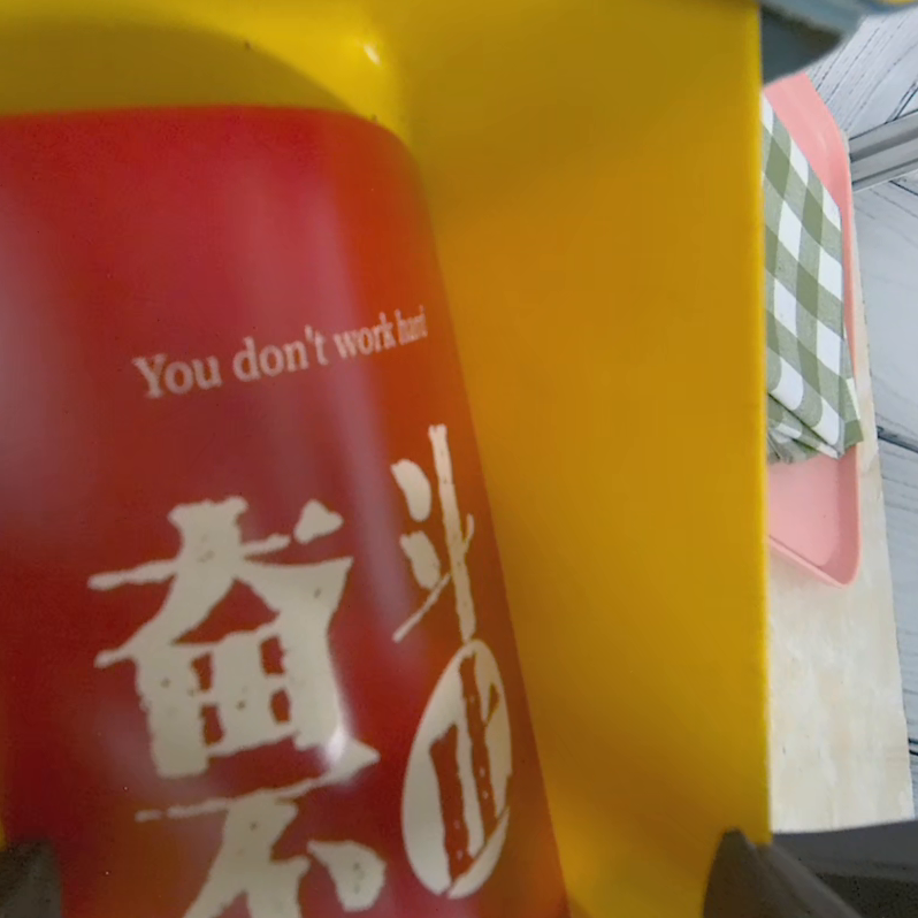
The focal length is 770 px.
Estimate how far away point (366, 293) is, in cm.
9.6
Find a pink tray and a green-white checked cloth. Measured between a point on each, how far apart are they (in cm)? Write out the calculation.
Pink tray: pixel (808, 489), depth ≈ 43.9 cm
Green-white checked cloth: pixel (808, 336), depth ≈ 42.9 cm
Gap across the image ≈ 8.0 cm
Depth gap = 43.9 - 42.9 = 1.0 cm
Total distance = √(gap across the image² + depth gap²) = √(8.0² + 1.0²) = 8.1 cm
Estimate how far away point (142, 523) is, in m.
0.085
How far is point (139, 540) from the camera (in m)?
0.085
